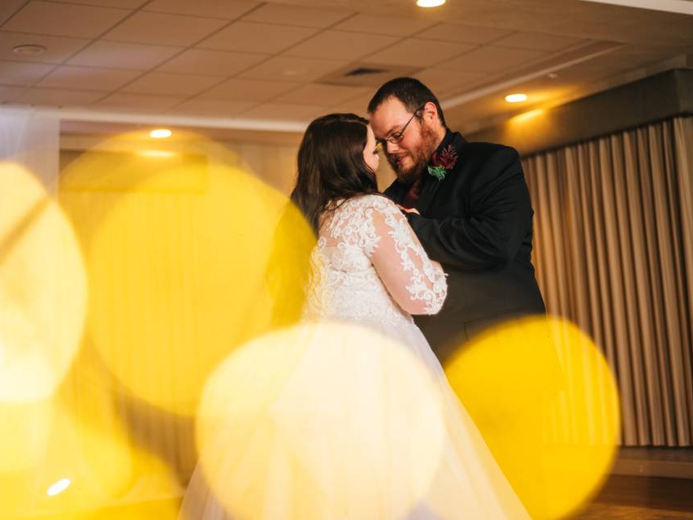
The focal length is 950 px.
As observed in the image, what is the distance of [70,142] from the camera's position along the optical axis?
7781 mm

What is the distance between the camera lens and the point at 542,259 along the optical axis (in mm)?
7594

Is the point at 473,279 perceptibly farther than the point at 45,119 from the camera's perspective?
No

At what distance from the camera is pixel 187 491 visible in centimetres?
273

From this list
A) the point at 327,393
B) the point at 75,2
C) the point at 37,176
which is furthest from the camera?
the point at 37,176

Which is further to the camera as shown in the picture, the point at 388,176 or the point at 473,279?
the point at 388,176

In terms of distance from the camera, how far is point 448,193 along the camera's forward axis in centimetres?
306

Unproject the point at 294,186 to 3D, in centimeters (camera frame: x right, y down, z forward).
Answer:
(-16, -22, 286)

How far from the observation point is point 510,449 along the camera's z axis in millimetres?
3024

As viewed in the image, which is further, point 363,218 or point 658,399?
point 658,399

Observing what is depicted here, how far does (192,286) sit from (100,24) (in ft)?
11.7

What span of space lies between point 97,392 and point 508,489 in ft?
18.9

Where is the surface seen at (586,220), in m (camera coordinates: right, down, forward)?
(1.80, -0.30, 7.14)

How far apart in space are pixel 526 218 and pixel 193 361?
5.77m

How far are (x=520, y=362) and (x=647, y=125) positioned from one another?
4.10 m

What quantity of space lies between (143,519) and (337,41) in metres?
3.34

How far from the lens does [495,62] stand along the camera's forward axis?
21.1 ft

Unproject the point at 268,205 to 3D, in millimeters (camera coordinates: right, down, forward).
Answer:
(-721, -507, 8742)

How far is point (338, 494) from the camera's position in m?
2.48

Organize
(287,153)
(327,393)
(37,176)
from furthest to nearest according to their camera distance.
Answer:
(287,153), (37,176), (327,393)

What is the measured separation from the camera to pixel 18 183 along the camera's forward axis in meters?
6.47

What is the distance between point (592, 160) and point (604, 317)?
3.82 ft

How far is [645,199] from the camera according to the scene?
663 cm
